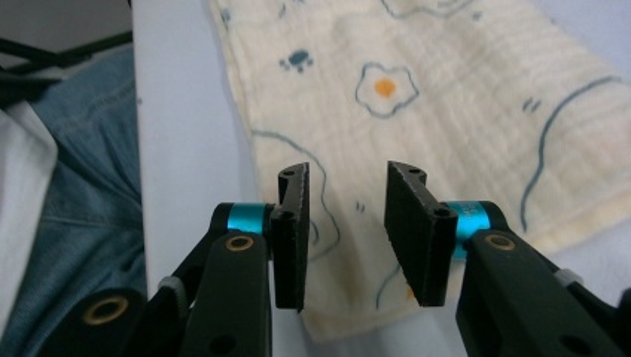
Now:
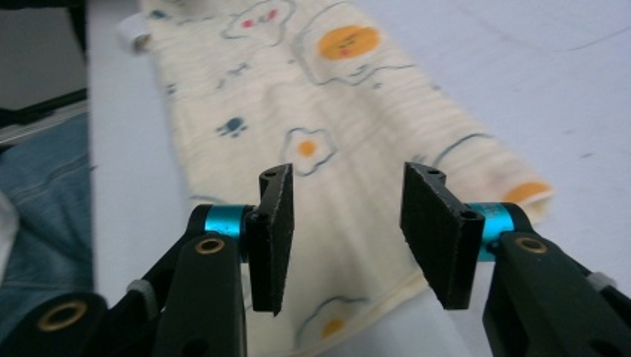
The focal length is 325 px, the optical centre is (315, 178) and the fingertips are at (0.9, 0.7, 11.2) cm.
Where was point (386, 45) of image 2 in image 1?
out of view
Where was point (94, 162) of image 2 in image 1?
[139, 95]
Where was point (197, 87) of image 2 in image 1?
[255, 14]
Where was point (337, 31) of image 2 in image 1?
out of view
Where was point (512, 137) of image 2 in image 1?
out of view
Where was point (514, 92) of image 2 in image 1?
out of view
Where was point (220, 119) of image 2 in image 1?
[283, 51]
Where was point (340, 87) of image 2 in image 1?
[425, 18]
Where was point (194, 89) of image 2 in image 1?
[252, 17]
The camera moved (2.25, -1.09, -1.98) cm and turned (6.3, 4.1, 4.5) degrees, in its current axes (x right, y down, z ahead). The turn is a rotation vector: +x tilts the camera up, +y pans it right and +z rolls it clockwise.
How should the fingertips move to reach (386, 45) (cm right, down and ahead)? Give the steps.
In image 1: out of view, so can't triangulate
Depth by eye: about 19.5 cm
Right of the camera = (x - centre x) * depth / focal length = (386 - 315) * 19.5 / 325 = 4.3 cm
Down from the camera = (y - centre y) * depth / focal length = (45 - 178) * 19.5 / 325 = -8.0 cm
Offset = (right, down, depth) - fingertips = (4.3, -8.0, 19.5) - (0.9, 0.7, 11.2) = (3.4, -8.7, 8.3) cm
Between the fingers? no
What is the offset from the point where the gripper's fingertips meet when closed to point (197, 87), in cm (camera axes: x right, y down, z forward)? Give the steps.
In image 1: (255, 14)
Lens distortion: small
Without the rotation = (255, 14) rotated by (-6.3, -4.1, -4.5) degrees = (223, 60)
Parallax in y = 60 - 87 = -27 px
Pixels from centre = 60 - 178 = -118 px
Depth = (focal length * move down - pixels from centre * move ahead) / parallax = (325 * (-1.09) - (-118) * (-1.98)) / (-27) = (-354.25 - 233.64) / (-27) = -587.89 / (-27) = 21.8 cm
Right of the camera = (x - centre x) * depth / focal length = (197 - 315) * 21.8 / 325 = -7.9 cm
Down from the camera = (y - centre y) * depth / focal length = (87 - 178) * 21.8 / 325 = -6.1 cm
Offset = (right, down, depth) - fingertips = (-7.9, -6.1, 21.8) - (0.9, 0.7, 11.2) = (-8.8, -6.8, 10.6) cm
Between the fingers? no
